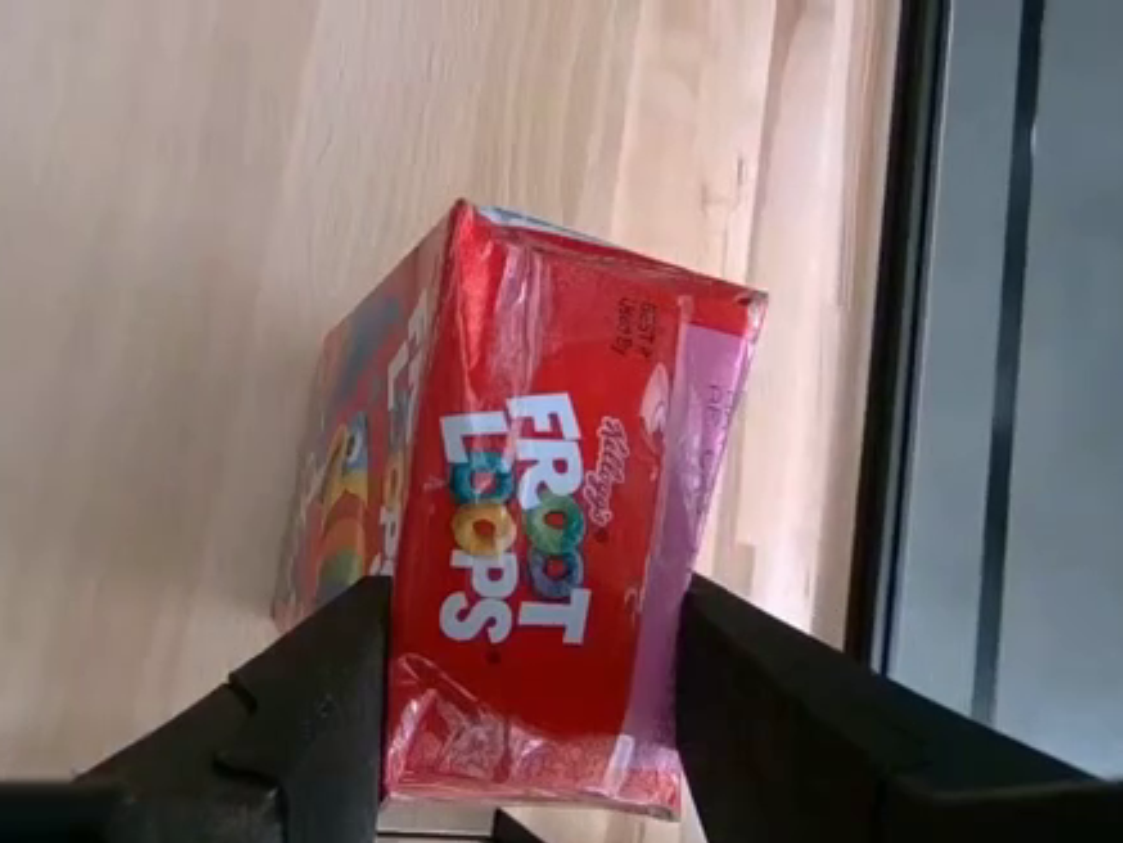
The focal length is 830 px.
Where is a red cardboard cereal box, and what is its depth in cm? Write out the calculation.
Position in the image: (533, 368)
Edges: (460, 799), (557, 229)
Span in pixels = √((557 - 460)² + (799 - 229)²) = 578 px
Real span ≈ 6.6 cm
Distance = focal length · real span / span in pixels = 830 · 6.6 / 578 = 9.5 cm
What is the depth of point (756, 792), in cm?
7.7
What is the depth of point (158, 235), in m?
0.199
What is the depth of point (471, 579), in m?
0.093
